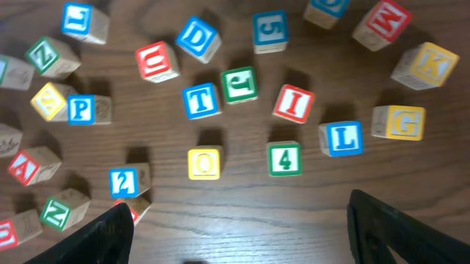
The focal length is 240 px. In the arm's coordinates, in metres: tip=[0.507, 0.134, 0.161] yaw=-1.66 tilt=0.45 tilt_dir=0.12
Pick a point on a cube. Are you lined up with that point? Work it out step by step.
Cube: at (428, 62)
Going straight down, the gripper lands at: (248, 164)
Gap right in the image ≈ 0.160 m
Gap up in the image ≈ 0.097 m
Image right, in the arm's axes = (cos(yaw), sin(yaw)) = (cos(-1.66), sin(-1.66)) = (-0.089, -0.996)
Image up, in the arm's axes = (-sin(yaw), cos(yaw)) = (0.996, -0.089)
Move = gap right × image right + gap up × image up = 0.160 × (-0.089, -0.996) + 0.097 × (0.996, -0.089) = (0.082, -0.168) m
New position = tip + move = (0.507, 0.134) + (0.082, -0.168) = (0.589, -0.034) m
Distance to move = √(0.082² + (-0.168)²) = 0.187 m
Lined up (within 0.02 m)? 0.187 ≥ 0.02, so no
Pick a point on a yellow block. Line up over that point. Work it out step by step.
Yellow block: at (405, 123)
Going straight down, the gripper lands at: (248, 164)
Gap right in the image ≈ 0.143 m
Gap up in the image ≈ 0.043 m
Image right, in the arm's axes = (cos(yaw), sin(yaw)) = (cos(-1.66), sin(-1.66)) = (-0.089, -0.996)
Image up, in the arm's axes = (-sin(yaw), cos(yaw)) = (0.996, -0.089)
Move = gap right × image right + gap up × image up = 0.143 × (-0.089, -0.996) + 0.043 × (0.996, -0.089) = (0.030, -0.146) m
New position = tip + move = (0.507, 0.134) + (0.030, -0.146) = (0.537, -0.012) m
Distance to move = √(0.030² + (-0.146)²) = 0.149 m
Lined up before the move (within 0.02 m)? 0.149 ≥ 0.02, so no
